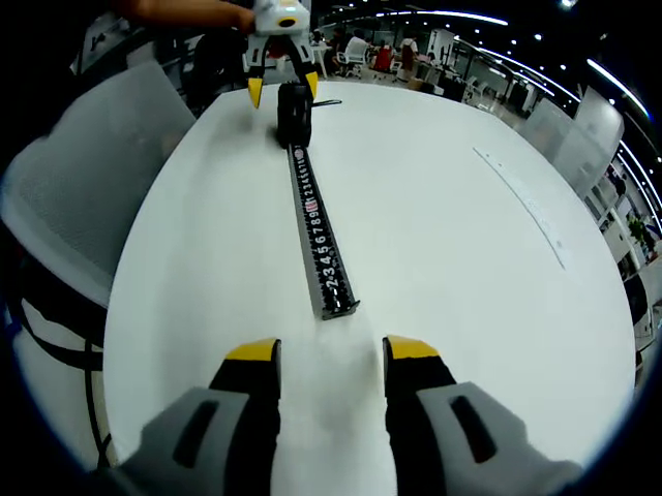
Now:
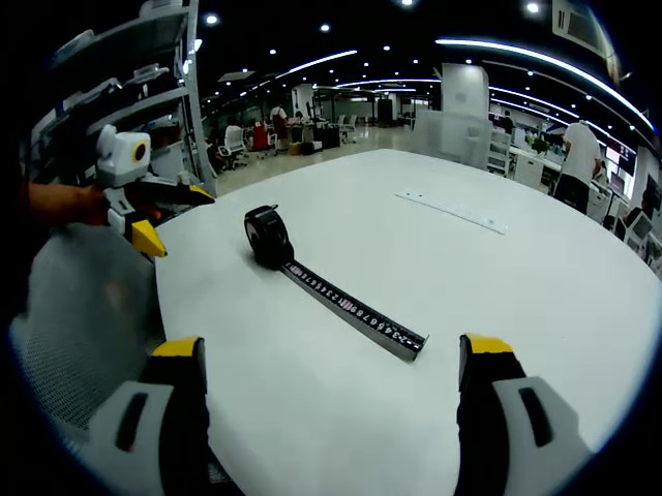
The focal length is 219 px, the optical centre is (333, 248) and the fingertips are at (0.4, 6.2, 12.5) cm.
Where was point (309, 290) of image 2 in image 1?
[293, 177]
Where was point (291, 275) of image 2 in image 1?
[290, 156]
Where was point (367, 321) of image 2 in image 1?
[314, 235]
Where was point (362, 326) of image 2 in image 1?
[305, 235]
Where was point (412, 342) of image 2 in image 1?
[338, 295]
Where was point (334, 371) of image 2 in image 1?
[238, 283]
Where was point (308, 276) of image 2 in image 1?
[304, 163]
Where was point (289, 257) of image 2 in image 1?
[302, 141]
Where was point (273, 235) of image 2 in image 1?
[292, 107]
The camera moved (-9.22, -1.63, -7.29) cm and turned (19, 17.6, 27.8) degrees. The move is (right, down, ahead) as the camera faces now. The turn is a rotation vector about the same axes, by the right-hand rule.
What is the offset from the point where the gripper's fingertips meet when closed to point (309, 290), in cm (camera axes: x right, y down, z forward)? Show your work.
Match in image 1: (293, 177)
Lens distortion: small
Without the rotation = (293, 177) rotated by (-19, -17.6, -27.8) degrees = (207, 292)
Shift in x = 207 - 309 = -102 px
Pixels from centre = 207 - 333 = -126 px
Depth = (focal length × move right - pixels from centre × move ahead) / shift = (219 × (-9.22) - (-126) × (-7.29)) / (-102) = (-2019.18 - 918.54) / (-102) = -2937.72 / (-102) = 28.8 cm
Right of the camera ≈ -3.2 cm
Down from the camera ≈ 5.7 cm
Offset = (right, down, depth) - fingertips = (-3.2, 5.7, 28.8) - (0.4, 6.2, 12.5) = (-3.6, -0.5, 16.3) cm
Is that point where the fingertips would close? no
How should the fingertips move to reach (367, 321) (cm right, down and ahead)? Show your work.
Match in image 1: (314, 235)
Lens distortion: small
Without the rotation = (314, 235) rotated by (-19, -17.6, -27.8) degrees = (256, 338)
Shift in x = 256 - 367 = -111 px
Pixels from centre = 256 - 333 = -77 px
Depth = (focal length × move right - pixels from centre × move ahead) / shift = (219 × (-9.22) - (-77) × (-7.29)) / (-111) = (-2019.18 - 561.33) / (-111) = -2580.51 / (-111) = 23.2 cm
Right of the camera ≈ 3.8 cm
Down from the camera ≈ 8.2 cm
Offset = (right, down, depth) - fingertips = (3.8, 8.2, 23.2) - (0.4, 6.2, 12.5) = (3.4, 2.0, 10.7) cm
Is that point where the fingertips would close? no
